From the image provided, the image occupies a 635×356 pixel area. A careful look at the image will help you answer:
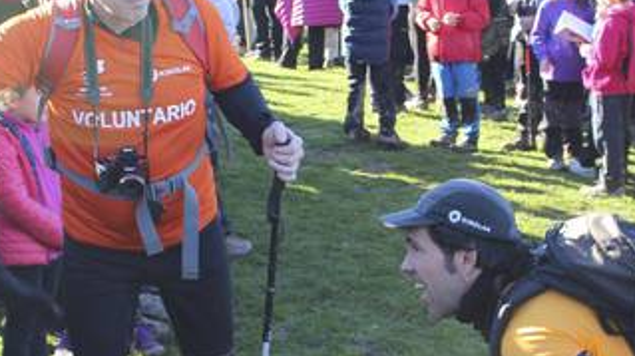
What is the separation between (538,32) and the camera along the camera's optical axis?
410 inches

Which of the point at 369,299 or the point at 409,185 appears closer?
the point at 369,299

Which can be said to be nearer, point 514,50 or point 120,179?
point 120,179

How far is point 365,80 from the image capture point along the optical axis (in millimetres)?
11906

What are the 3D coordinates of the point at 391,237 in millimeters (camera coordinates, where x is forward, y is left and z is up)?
(9024, -542, -441)

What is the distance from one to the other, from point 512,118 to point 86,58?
9.32 metres

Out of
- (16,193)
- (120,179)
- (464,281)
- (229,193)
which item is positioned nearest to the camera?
(464,281)

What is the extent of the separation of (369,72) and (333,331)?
4921 mm

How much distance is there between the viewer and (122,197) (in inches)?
170

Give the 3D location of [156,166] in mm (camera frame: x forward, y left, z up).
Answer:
(4345, 575, 42)

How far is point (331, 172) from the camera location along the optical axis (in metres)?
10.9

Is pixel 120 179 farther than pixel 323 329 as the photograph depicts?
No

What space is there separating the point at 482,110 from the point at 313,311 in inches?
247

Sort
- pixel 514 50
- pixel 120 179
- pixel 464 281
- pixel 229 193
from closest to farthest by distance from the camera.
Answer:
1. pixel 464 281
2. pixel 120 179
3. pixel 229 193
4. pixel 514 50

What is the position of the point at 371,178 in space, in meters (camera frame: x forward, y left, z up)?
(10.66, -0.47, 0.00)

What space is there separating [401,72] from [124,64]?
10.3 meters

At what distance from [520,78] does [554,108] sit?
1662 millimetres

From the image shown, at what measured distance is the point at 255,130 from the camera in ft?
14.9

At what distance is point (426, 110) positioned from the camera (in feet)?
44.5

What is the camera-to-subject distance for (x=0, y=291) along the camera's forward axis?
4.26 m

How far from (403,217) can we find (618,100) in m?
6.71

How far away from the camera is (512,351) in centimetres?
309

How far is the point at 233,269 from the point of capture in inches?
326
